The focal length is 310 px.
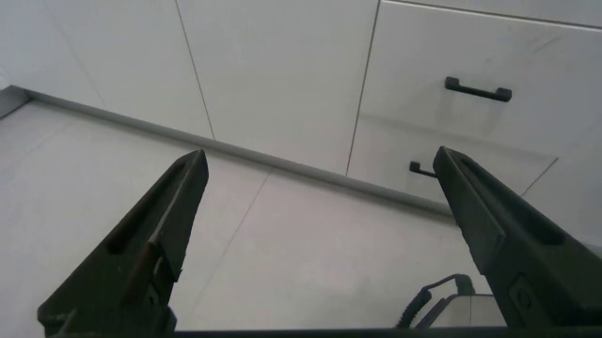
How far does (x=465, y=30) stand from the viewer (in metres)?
0.461

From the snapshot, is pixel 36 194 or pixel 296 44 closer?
pixel 296 44

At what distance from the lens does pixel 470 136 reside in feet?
1.960

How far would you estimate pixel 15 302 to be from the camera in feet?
2.316

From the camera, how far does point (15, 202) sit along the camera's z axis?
876 mm

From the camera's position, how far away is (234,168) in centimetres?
95.2

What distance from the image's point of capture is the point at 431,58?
510 millimetres

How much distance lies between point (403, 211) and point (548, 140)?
391 mm

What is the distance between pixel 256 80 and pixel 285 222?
38.2 centimetres

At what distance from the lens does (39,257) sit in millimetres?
776

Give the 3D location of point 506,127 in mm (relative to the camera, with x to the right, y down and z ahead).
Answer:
(368, -84, 557)

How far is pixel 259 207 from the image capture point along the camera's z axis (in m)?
0.870

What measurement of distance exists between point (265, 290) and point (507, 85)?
0.639m

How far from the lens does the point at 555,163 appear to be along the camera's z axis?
1.907 feet

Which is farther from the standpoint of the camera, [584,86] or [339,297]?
[339,297]

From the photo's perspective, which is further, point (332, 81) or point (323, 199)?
point (323, 199)

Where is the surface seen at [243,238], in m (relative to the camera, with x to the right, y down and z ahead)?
(-0.160, 0.171, 0.814)

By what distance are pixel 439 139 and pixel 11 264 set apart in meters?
1.066

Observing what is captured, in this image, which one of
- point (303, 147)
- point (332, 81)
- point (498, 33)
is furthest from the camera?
point (303, 147)

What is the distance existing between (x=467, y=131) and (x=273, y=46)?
409mm

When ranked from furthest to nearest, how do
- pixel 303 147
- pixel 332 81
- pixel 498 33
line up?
pixel 303 147
pixel 332 81
pixel 498 33

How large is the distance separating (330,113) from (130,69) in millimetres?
550

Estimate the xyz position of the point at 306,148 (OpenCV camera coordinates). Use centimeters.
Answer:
(0.7, -6.3, 79.5)
